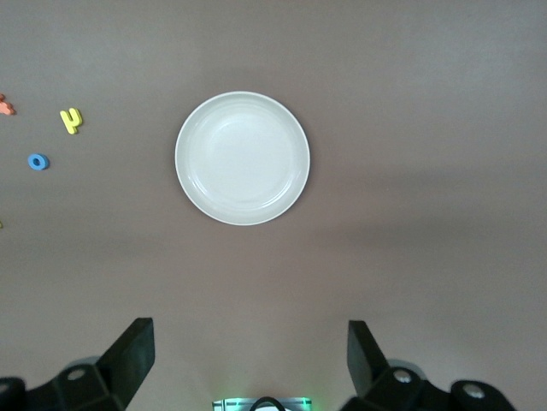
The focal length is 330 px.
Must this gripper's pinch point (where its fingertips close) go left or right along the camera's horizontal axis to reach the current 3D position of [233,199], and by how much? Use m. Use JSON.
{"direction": "left", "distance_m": 0.055}

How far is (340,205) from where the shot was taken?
1.748ft

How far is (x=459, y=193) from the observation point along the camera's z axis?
529 millimetres

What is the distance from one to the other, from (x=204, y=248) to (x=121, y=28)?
345 millimetres

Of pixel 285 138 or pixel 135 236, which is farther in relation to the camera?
pixel 135 236

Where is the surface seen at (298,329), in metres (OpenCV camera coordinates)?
(0.042, 0.221, 0.598)

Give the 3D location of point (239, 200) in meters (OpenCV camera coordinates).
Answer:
(-0.057, -0.010, 0.525)

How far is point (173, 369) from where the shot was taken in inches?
24.52

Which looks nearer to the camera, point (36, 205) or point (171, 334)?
point (36, 205)

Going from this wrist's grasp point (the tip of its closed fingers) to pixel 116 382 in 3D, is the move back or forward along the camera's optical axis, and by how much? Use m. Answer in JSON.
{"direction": "back", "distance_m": 0.049}

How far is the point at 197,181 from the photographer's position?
20.10 inches

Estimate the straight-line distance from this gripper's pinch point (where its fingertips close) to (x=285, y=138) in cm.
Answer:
37.1

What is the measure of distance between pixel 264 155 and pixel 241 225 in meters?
0.115

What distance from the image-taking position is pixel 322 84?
1.576 feet

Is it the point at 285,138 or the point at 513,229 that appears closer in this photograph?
the point at 285,138

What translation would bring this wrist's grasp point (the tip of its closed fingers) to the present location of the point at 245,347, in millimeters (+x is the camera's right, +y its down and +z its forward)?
(-45, 199, 445)

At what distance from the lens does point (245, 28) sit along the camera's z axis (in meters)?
0.458

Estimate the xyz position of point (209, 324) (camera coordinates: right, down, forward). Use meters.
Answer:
(-0.119, 0.213, 0.595)

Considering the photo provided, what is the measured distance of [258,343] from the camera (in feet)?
1.991

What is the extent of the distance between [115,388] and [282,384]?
59.5cm

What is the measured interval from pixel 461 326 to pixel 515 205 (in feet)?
0.779

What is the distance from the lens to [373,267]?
22.23 inches

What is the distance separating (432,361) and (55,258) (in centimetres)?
70.6

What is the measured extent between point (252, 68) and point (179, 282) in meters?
0.367

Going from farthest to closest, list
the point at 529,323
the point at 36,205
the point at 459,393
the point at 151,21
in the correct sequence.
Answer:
the point at 529,323 → the point at 36,205 → the point at 151,21 → the point at 459,393

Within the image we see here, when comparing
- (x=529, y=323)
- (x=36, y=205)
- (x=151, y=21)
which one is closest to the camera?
(x=151, y=21)

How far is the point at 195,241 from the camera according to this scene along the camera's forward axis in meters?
0.549
